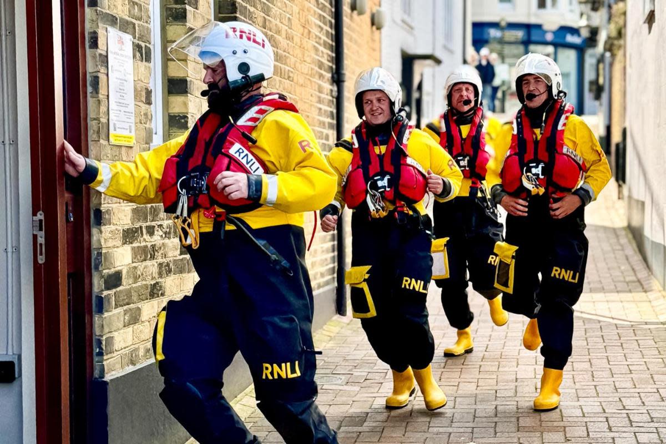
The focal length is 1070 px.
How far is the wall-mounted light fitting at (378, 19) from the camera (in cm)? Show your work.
Endpoints: (378, 7), (378, 30)
Actual size ≈ 25.3 cm
Apparent size = 30 - 7 = 23 px
Depth = focal length × actual size / apparent size = 1070 × 25.3 / 23 = 1177.0 cm
